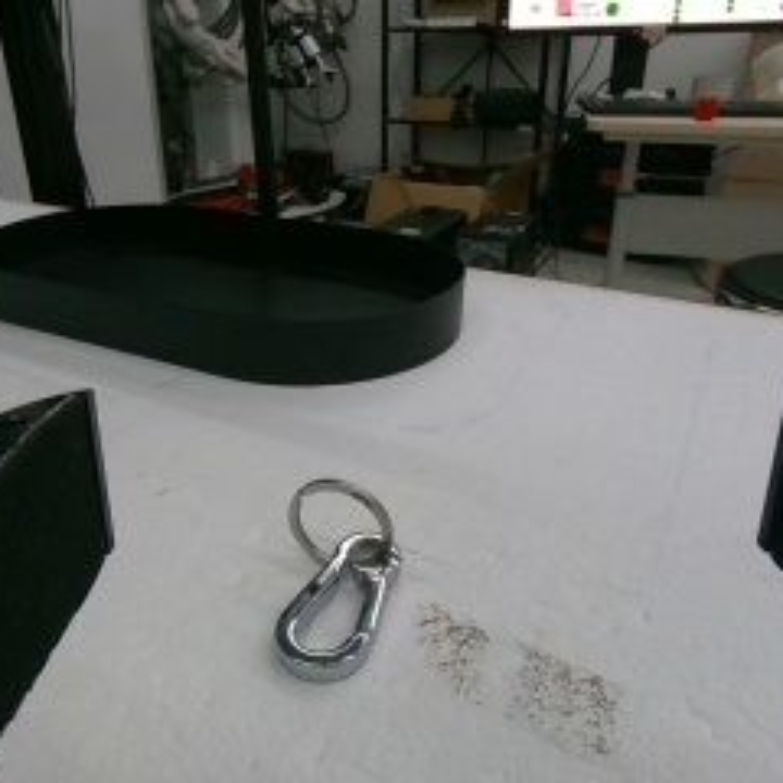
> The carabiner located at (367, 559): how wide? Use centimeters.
It measures about 2 cm.
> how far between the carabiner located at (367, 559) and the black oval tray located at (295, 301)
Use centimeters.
The distance is about 23 cm.
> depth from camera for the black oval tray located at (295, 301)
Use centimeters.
Its depth is about 40 cm.
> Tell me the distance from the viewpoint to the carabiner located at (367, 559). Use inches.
It's 8 in away.
